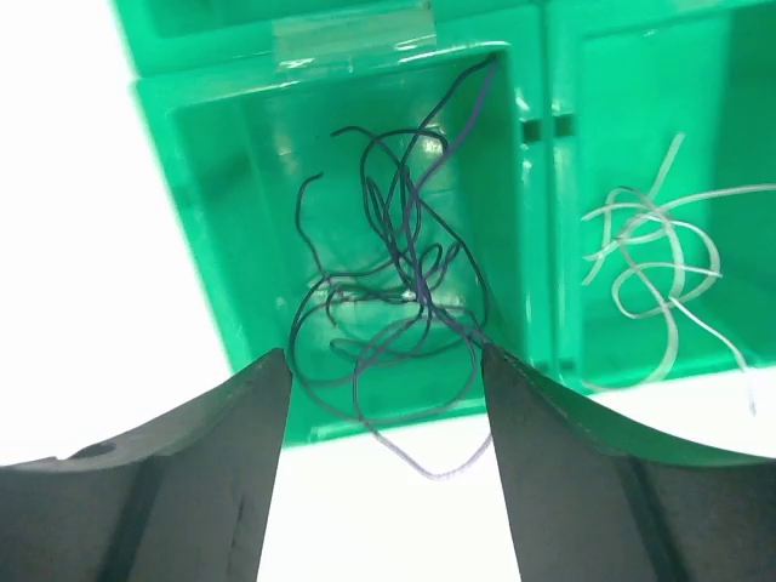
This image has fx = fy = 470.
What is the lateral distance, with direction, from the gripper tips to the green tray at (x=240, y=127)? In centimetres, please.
left: 6.2 centimetres

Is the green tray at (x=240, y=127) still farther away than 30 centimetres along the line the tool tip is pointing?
no

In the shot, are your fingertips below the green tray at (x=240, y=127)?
yes

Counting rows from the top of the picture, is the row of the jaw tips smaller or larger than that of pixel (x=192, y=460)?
smaller

